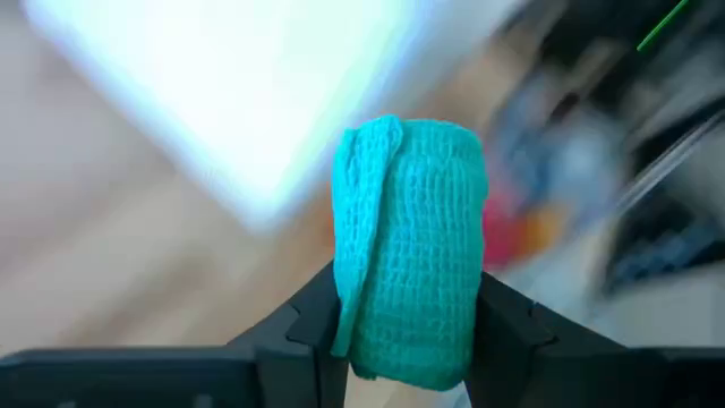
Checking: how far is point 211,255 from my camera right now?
About 26.2 cm

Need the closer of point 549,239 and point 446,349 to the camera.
Point 446,349

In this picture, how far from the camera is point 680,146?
About 50.7 cm

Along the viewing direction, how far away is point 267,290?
About 26.8 cm

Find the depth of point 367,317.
About 7.6 cm

